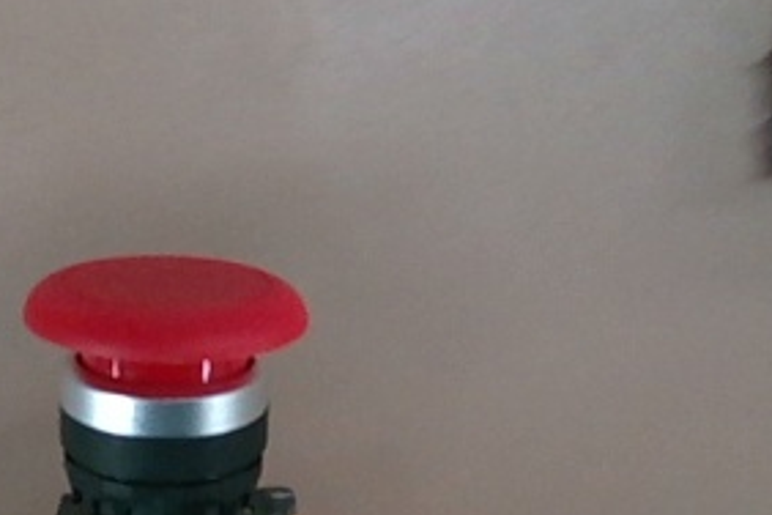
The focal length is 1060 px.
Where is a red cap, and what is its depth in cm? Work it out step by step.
Pixel: (154, 324)
Edges: (28, 324), (305, 324)
Span in pixels = 305 − 28 = 277 px
Real span ≈ 3.9 cm
Distance = focal length × real span / span in pixels = 1060 × 3.9 / 277 = 14.9 cm
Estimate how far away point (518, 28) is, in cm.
37.1
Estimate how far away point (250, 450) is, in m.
0.151
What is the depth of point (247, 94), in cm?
38.2
